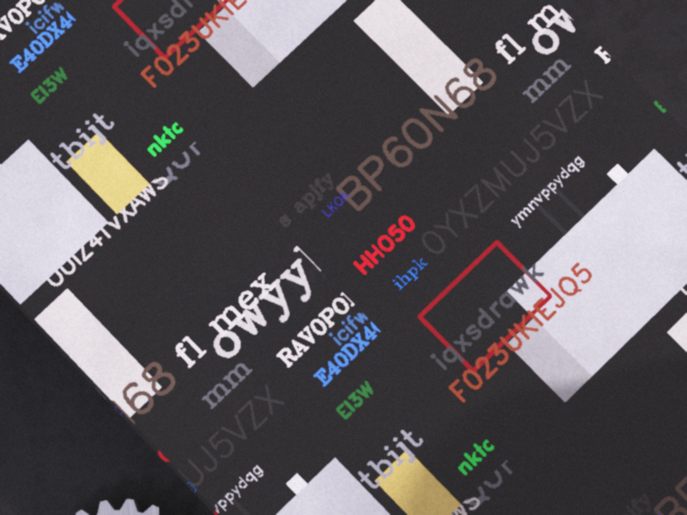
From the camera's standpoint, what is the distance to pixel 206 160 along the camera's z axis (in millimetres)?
555

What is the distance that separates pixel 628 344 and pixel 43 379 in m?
0.161

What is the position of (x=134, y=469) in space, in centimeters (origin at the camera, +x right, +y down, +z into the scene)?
(-5.7, 5.8, 57.0)

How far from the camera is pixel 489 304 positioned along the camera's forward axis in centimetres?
54.7

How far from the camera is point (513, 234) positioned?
1.806ft

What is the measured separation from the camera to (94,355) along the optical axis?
0.546 m

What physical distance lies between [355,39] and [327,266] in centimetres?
6.2

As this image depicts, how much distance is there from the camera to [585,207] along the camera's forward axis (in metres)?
0.551

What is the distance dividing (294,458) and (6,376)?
0.090m

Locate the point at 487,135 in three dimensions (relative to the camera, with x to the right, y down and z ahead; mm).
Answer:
(38, -33, 555)

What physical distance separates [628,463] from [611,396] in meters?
0.018

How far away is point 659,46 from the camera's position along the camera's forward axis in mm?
590

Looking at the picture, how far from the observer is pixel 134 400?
21.40 inches

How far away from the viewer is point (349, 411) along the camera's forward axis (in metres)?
0.543

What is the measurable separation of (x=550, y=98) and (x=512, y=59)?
0.049 feet

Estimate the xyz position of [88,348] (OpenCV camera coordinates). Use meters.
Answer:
(-0.067, 0.024, 0.546)

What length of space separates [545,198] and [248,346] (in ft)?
0.289

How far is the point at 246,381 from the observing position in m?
0.544
